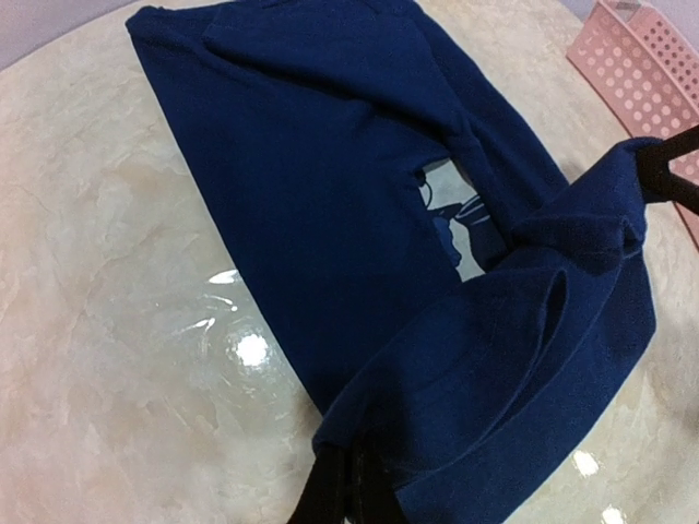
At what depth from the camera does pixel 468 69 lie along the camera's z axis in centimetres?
23.7

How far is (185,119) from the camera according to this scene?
212mm

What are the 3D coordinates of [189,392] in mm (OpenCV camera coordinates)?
(-80, 69, 170)

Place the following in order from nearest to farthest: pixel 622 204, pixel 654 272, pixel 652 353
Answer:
pixel 622 204 < pixel 652 353 < pixel 654 272

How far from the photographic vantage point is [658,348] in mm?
220

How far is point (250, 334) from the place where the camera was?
0.184m

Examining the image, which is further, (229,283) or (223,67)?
(223,67)

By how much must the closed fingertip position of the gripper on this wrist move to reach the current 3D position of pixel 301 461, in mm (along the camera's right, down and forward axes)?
(-23, 51, 75)

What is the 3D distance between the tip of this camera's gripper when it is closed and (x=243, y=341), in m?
0.105

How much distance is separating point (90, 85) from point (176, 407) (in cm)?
24.4

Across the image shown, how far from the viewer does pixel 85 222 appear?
0.188 meters

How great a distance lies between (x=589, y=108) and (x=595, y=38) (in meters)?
0.077

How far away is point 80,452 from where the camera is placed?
0.147 meters

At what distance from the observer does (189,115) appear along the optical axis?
0.699ft

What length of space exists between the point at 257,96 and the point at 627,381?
32.8 cm

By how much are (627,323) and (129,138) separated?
36.6cm

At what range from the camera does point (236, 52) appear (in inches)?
8.73

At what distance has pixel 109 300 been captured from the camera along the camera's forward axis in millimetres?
177

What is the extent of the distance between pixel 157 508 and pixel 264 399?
87mm

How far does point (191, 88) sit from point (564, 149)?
291 mm

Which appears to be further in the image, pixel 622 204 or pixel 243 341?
pixel 243 341

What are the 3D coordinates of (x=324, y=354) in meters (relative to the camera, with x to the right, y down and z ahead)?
(-0.011, 0.049, 0.182)

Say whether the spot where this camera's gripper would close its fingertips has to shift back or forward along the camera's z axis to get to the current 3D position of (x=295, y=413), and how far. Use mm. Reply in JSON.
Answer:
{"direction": "forward", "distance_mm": 82}

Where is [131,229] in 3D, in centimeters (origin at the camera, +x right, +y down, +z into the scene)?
(-12.5, -1.6, 19.2)

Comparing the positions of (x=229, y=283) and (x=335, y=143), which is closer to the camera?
(x=229, y=283)

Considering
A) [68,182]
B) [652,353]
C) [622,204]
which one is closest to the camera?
[622,204]

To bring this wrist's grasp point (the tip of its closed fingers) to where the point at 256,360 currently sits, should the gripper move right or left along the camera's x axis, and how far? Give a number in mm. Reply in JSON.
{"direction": "left", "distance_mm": 46}
